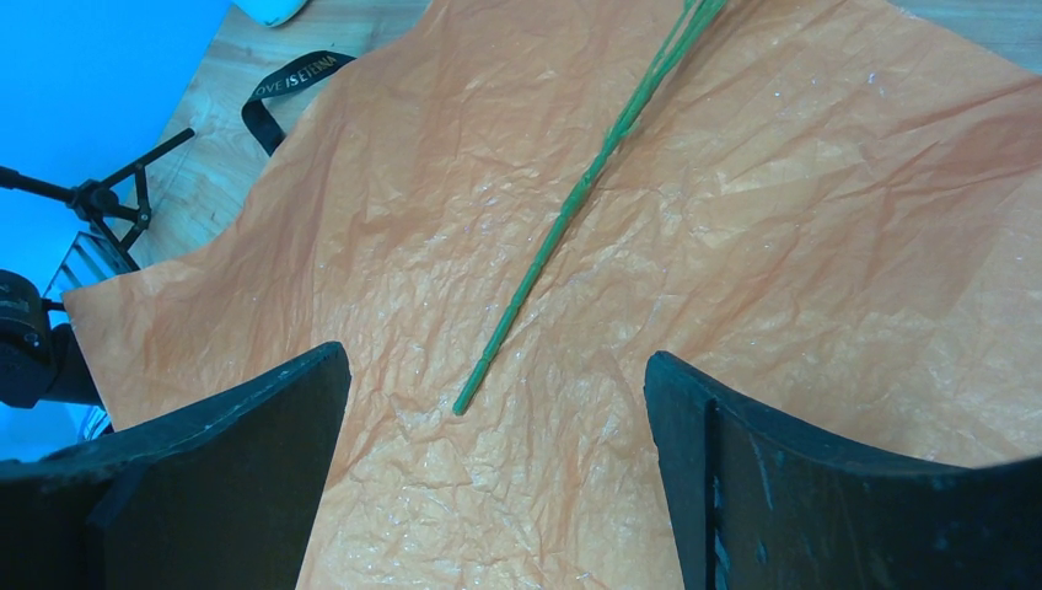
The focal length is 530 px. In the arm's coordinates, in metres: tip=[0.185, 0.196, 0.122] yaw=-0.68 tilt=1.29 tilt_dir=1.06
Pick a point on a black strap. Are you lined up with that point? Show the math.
Black strap: pixel (312, 66)
Where the gripper would land if it went straight down: (621, 407)
Gap right in the image ≈ -0.256 m
Gap up in the image ≈ 0.313 m
Image right, in the arm's axes = (cos(yaw), sin(yaw)) = (cos(-0.68), sin(-0.68)) = (0.778, -0.629)
Image up, in the arm's axes = (-sin(yaw), cos(yaw)) = (0.629, 0.778)
Move = gap right × image right + gap up × image up = -0.256 × (0.778, -0.629) + 0.313 × (0.629, 0.778) = (-0.002, 0.405) m
Goal = tip + move = (0.185, 0.196) + (-0.002, 0.405) = (0.183, 0.601) m
Length of the move = √((-0.002)² + 0.405²) = 0.405 m
Lined up (within 0.02 m)? 0.405 ≥ 0.02, so no
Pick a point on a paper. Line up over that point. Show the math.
Paper: pixel (801, 248)
Where the gripper would land if it went straight down: (621, 407)
Gap right in the image ≈ 0.082 m
Gap up in the image ≈ 0.058 m
Image right, in the arm's axes = (cos(yaw), sin(yaw)) = (cos(-0.68), sin(-0.68)) = (0.778, -0.629)
Image up, in the arm's axes = (-sin(yaw), cos(yaw)) = (0.629, 0.778)
Move = gap right × image right + gap up × image up = 0.082 × (0.778, -0.629) + 0.058 × (0.629, 0.778) = (0.100, -0.006) m
Goal = tip + move = (0.185, 0.196) + (0.100, -0.006) = (0.285, 0.190) m
Length of the move = √(0.100² + (-0.006)²) = 0.100 m
Lined up to begin with (within 0.02 m)? 0.100 ≥ 0.02, so no
